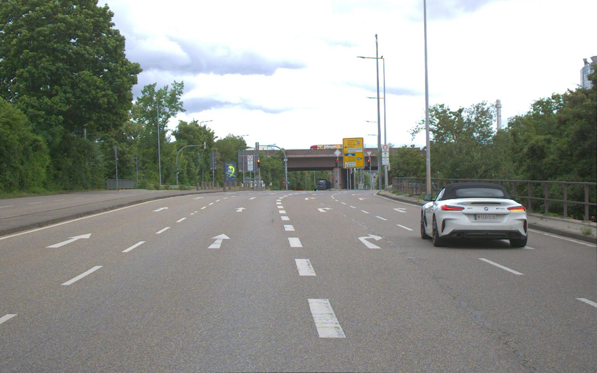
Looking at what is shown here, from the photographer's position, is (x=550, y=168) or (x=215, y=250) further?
(x=550, y=168)

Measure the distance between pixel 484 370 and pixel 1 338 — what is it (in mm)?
4461

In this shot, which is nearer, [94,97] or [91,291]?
[91,291]

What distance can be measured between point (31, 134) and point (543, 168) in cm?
4041

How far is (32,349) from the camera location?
9.29 m

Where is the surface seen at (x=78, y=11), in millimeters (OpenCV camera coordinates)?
(-15862, -12338, 77462)

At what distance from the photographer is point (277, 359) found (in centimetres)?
883

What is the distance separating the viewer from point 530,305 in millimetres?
12474

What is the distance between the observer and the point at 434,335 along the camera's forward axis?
10176 millimetres

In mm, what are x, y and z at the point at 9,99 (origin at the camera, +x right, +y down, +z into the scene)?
(-18058, -5213, 66963)

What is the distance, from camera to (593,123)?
1383 inches

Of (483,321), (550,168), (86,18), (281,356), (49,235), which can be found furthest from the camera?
(86,18)

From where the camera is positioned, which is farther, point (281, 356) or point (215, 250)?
point (215, 250)

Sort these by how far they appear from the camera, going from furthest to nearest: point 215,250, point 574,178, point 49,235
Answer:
point 574,178, point 49,235, point 215,250

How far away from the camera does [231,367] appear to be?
332 inches

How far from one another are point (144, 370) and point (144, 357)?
54 cm

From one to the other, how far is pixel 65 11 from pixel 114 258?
2367 inches

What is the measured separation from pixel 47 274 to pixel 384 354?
327 inches

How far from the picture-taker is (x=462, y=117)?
67.6m

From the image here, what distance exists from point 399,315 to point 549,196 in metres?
24.4

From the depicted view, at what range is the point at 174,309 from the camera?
12053 millimetres

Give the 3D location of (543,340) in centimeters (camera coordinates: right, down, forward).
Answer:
(229, 145, 987)

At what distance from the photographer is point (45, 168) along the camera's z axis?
71.3m
